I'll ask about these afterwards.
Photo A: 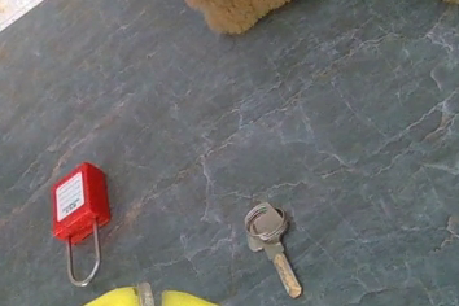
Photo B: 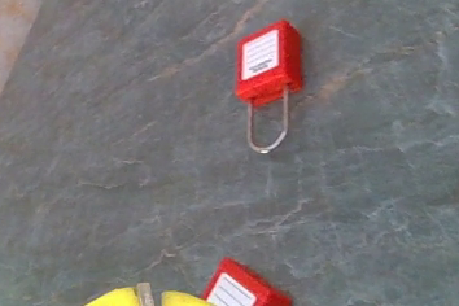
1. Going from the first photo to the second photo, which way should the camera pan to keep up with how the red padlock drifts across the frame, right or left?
right
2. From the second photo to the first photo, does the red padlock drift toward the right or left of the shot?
left
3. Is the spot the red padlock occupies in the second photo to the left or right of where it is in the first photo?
right
